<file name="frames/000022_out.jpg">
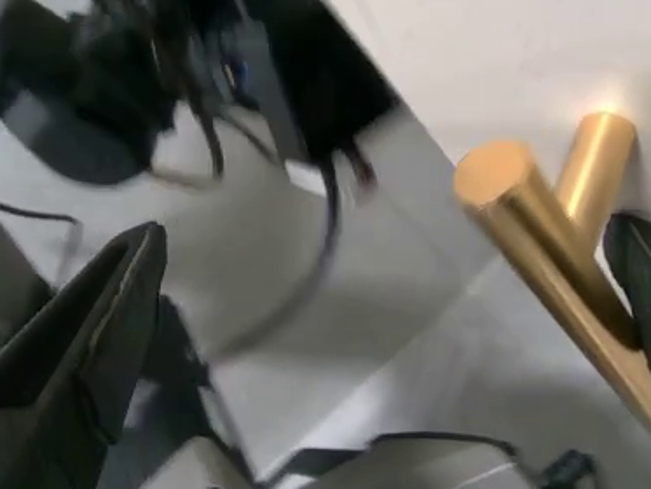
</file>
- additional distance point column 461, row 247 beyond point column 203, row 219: 14.4 cm
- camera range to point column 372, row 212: 77.2 cm
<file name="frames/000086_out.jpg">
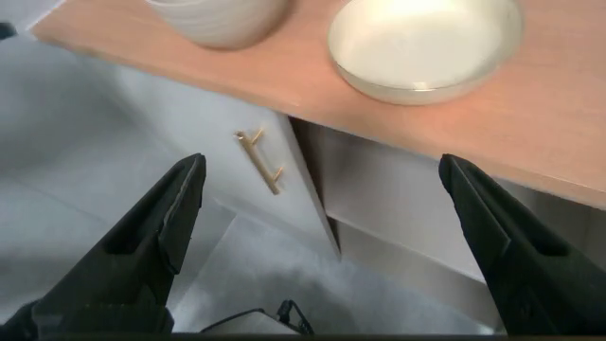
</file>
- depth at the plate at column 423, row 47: 28.0 cm
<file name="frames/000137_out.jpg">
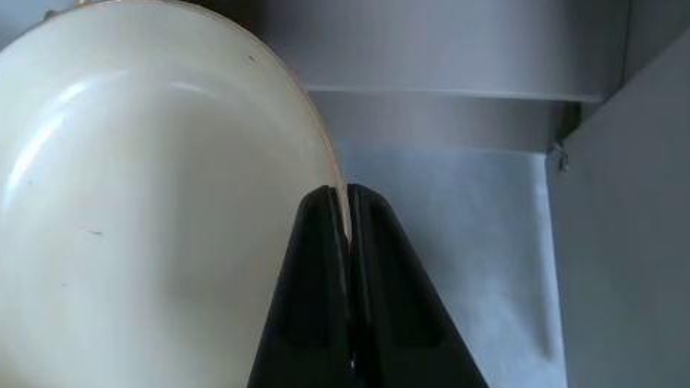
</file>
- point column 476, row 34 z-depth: 55.7 cm
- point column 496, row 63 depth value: 55.0 cm
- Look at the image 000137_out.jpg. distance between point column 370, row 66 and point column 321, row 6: 10.0 cm
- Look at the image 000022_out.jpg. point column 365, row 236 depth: 77.8 cm
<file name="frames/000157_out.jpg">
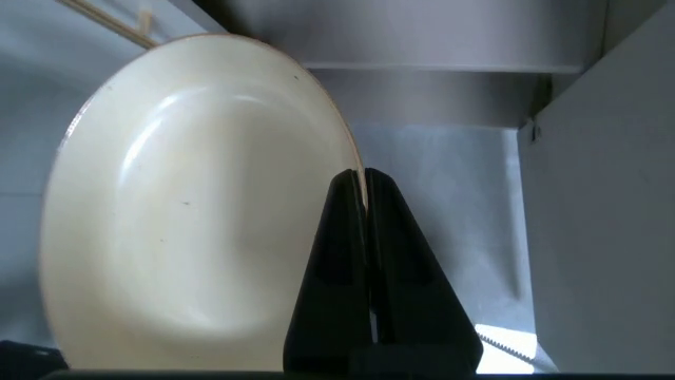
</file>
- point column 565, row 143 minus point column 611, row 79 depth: 10.8 cm
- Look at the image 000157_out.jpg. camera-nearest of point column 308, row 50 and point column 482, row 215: Point column 308, row 50
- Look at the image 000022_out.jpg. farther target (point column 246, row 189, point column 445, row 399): Point column 445, row 399
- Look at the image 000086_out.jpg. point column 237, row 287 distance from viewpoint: 99.0 cm
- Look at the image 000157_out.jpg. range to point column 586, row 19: 38.0 cm
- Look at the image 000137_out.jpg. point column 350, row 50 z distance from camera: 58.3 cm
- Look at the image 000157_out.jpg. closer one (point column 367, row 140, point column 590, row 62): Point column 590, row 62
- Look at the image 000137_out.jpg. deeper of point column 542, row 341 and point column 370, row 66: Point column 542, row 341
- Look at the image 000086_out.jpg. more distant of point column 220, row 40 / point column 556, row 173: Point column 220, row 40
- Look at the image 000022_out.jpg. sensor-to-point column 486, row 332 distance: 87.1 cm
